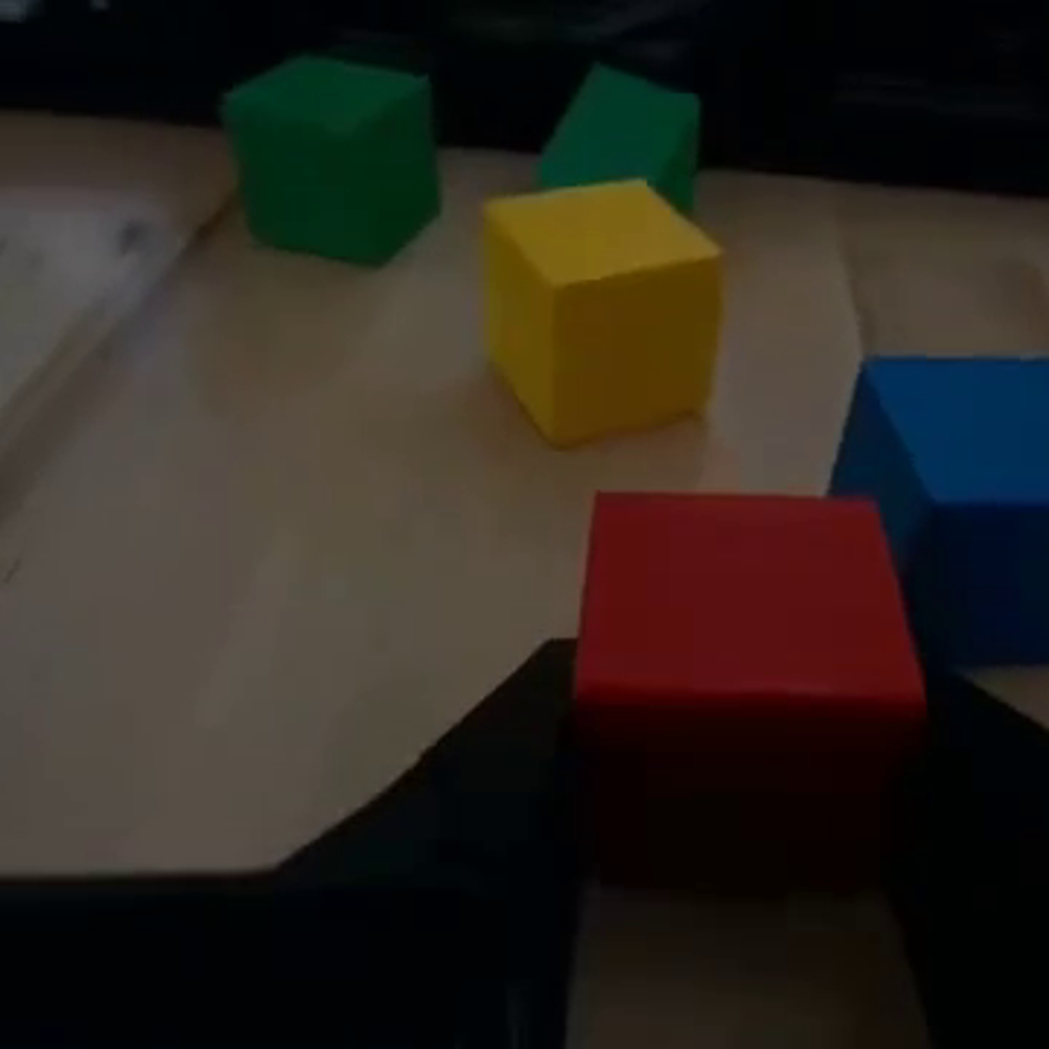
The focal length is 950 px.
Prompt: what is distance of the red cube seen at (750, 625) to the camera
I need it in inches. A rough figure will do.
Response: It's roughly 3 in from the lens.

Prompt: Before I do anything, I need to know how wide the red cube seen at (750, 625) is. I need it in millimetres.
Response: That'd be about 30 mm.

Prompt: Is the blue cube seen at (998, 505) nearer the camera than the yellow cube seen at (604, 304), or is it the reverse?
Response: the blue cube

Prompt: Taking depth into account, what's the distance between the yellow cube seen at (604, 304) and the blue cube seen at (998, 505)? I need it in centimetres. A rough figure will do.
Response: roughly 7 cm

